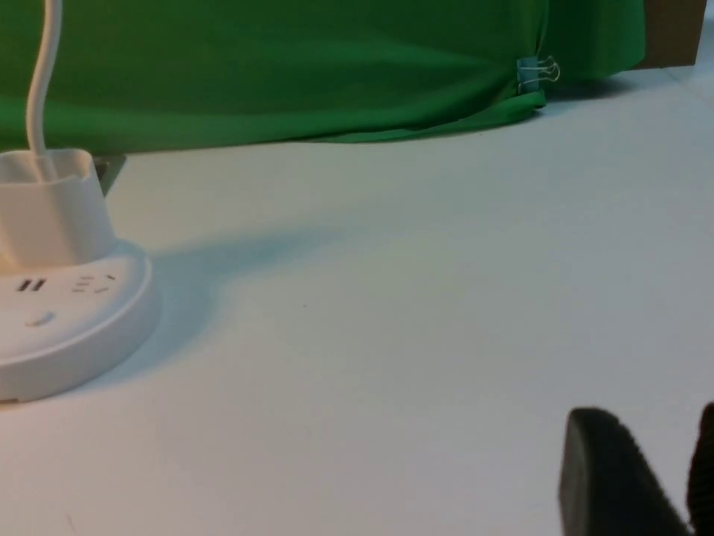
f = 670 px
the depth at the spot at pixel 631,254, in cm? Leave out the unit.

43.7

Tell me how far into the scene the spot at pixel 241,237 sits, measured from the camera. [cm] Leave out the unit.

49.8

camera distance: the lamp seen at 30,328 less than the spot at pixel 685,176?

Yep

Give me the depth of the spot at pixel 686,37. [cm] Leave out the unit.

71.2

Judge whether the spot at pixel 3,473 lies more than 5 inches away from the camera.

Yep

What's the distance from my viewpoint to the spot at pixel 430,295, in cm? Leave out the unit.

41.7

